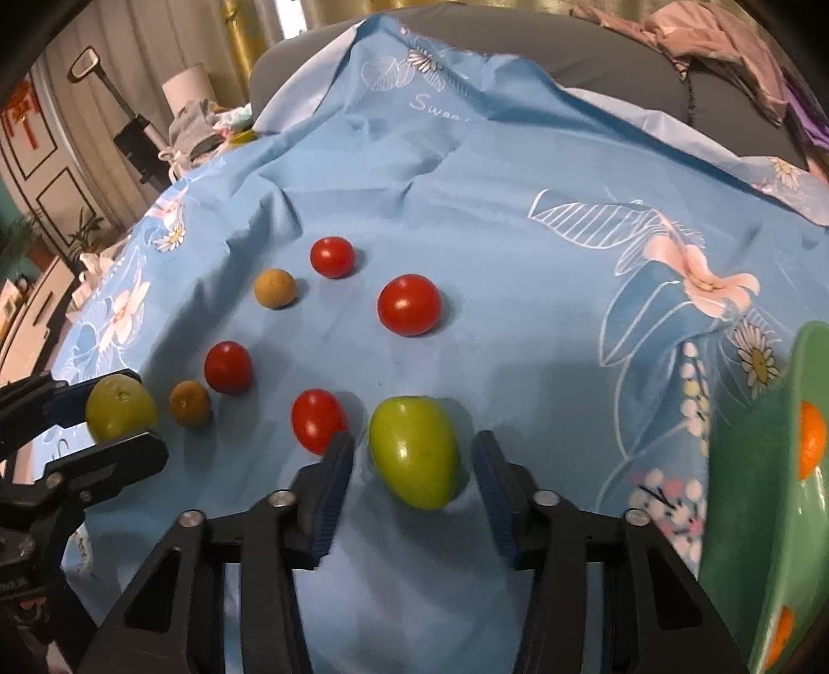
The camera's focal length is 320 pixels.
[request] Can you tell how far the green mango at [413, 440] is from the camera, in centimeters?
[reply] 10.3 cm
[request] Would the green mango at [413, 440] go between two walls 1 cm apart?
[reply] no
